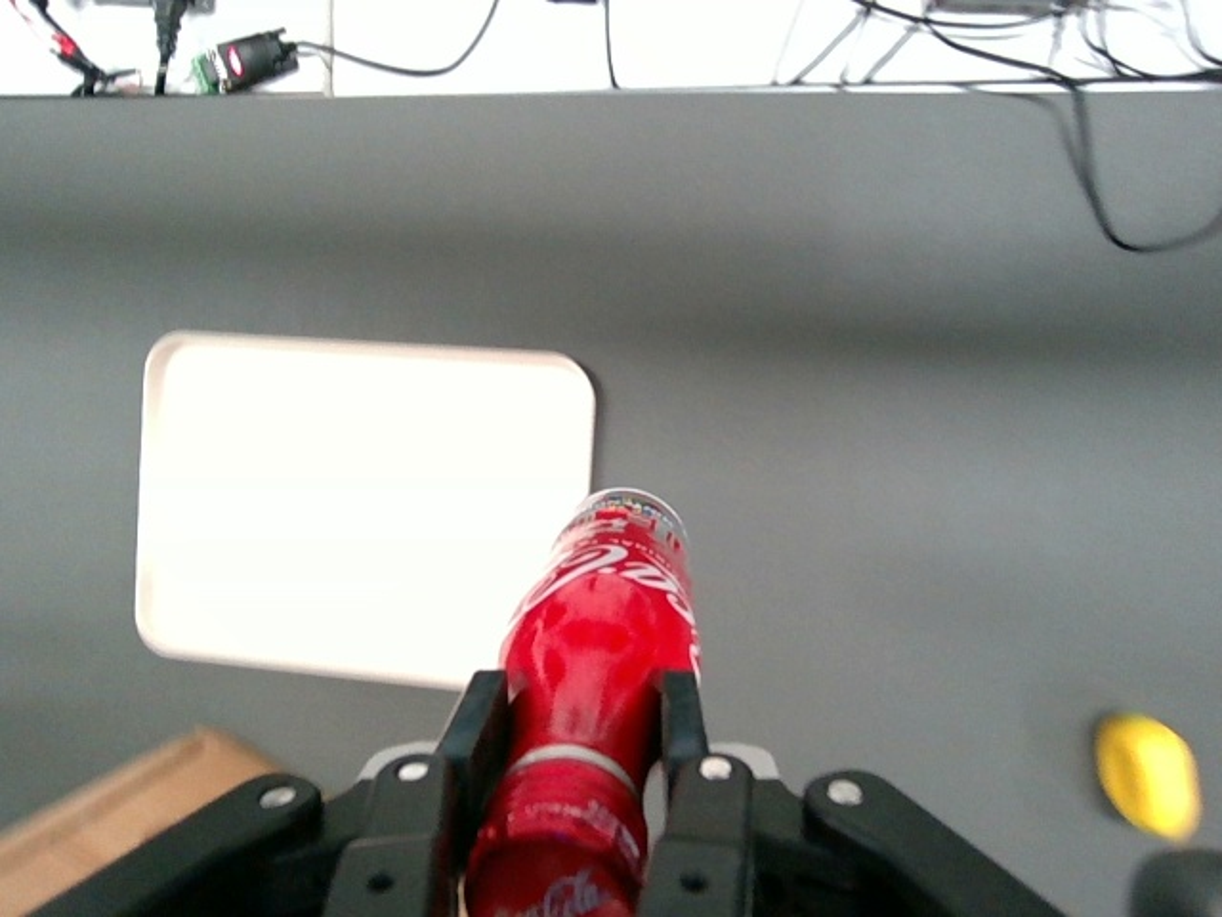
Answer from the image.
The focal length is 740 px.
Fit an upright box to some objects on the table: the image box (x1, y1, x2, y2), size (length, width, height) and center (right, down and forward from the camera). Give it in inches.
1. yellow lemon: [1094, 713, 1201, 841]; [3.3, 2.0, 1.8]; [15.2, 8.9, 20.7] in

